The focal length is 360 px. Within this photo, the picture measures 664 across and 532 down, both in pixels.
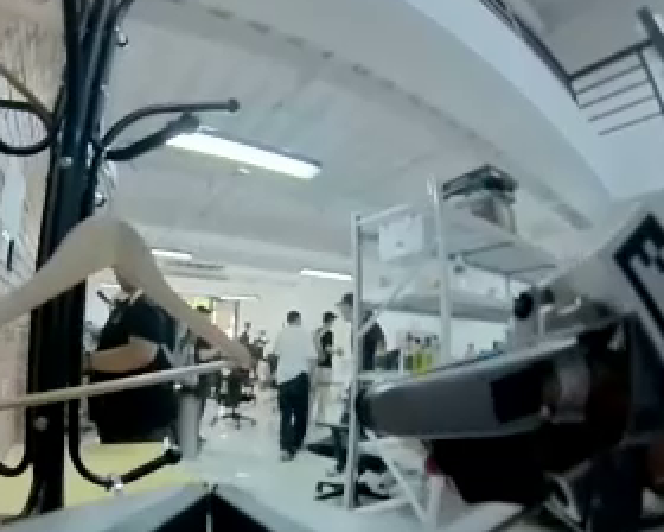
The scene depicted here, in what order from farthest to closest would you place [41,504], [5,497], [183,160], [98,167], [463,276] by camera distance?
[183,160] → [463,276] → [5,497] → [98,167] → [41,504]

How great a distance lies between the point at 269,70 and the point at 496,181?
1.548 m

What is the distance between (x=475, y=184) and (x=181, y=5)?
1.942 meters

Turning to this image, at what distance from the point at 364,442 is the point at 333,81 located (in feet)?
7.345

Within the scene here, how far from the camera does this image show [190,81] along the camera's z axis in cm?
216.0

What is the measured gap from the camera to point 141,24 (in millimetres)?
1605

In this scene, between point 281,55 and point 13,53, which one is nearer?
point 13,53

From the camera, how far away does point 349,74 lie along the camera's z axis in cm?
227.0

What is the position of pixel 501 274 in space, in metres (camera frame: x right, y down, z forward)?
(1.492, 0.050, 3.251)

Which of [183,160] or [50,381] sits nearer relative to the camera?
[50,381]

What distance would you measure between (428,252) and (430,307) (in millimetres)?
331

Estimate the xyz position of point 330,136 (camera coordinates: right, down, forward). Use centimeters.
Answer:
(2.0, -104.3, 294.2)

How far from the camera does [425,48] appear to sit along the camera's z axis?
1.769m

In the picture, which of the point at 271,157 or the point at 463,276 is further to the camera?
the point at 271,157

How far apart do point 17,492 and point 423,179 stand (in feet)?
12.368

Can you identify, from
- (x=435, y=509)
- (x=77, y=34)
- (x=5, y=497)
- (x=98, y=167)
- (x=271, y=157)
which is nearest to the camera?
(x=77, y=34)

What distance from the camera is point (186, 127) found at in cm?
28.9

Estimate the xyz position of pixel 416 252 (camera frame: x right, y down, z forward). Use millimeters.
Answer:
(441, -70, 1976)

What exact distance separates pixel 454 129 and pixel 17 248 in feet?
9.739

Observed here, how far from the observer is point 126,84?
2068 mm

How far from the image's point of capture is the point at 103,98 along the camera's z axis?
30.7 cm

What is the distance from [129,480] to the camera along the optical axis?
274mm

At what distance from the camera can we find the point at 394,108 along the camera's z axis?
8.556 ft
